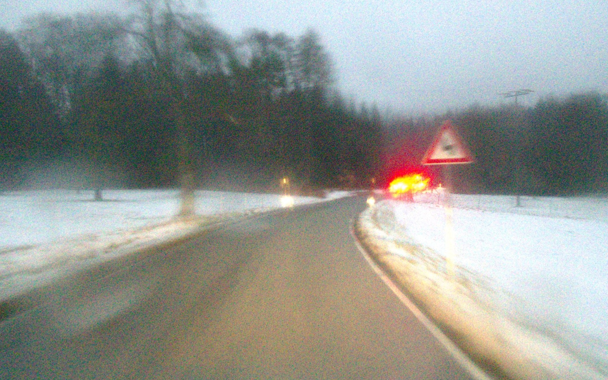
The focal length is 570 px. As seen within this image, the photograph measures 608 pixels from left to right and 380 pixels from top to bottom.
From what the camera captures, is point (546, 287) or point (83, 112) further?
point (83, 112)

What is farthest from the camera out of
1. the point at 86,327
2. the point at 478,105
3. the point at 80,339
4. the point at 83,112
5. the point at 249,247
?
the point at 83,112

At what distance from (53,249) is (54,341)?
829 cm

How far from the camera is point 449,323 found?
22.5 feet

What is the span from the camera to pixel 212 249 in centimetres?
1520

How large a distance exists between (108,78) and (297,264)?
1937cm

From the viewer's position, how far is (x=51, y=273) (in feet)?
39.7

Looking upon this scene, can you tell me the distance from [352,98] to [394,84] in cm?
77

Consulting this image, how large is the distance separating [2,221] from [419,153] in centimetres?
1955

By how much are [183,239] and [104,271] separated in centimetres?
662

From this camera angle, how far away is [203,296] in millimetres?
8330

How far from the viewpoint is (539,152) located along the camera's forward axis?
9.46 m

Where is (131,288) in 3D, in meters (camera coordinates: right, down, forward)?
(-2.73, 1.48, 9.02)

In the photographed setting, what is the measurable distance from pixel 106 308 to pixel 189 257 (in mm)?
5479

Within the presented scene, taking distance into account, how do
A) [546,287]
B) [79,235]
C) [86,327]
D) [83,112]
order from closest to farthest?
[86,327], [546,287], [79,235], [83,112]

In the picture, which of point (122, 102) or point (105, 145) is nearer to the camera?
point (122, 102)

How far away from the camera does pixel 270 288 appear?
8.84 m

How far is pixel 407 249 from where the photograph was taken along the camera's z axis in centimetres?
1505

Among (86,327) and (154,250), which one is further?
(154,250)

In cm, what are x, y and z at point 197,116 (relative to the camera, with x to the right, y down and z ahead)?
(-571, -379, 3050)

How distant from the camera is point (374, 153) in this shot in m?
10.1

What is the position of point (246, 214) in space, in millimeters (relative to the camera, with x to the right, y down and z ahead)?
(-3856, 1524, 37834)

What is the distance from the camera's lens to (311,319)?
682 cm
